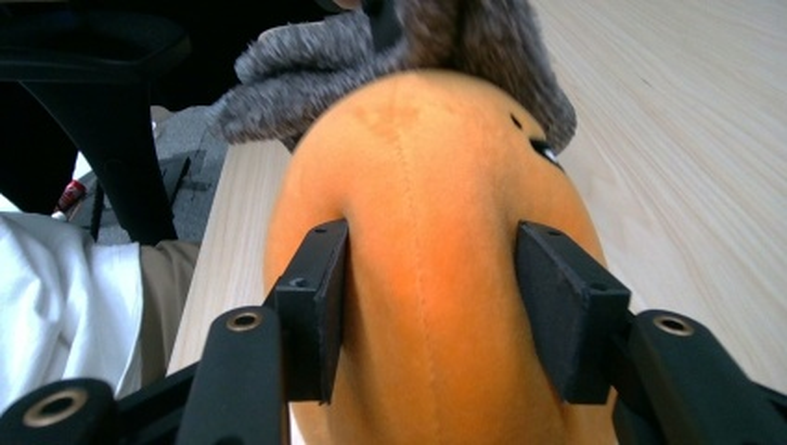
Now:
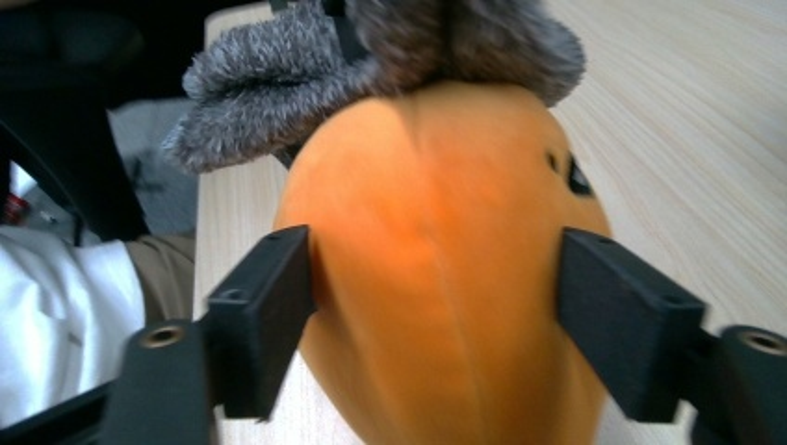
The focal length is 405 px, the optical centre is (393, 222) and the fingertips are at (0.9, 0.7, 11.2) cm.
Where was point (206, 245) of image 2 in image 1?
[209, 254]
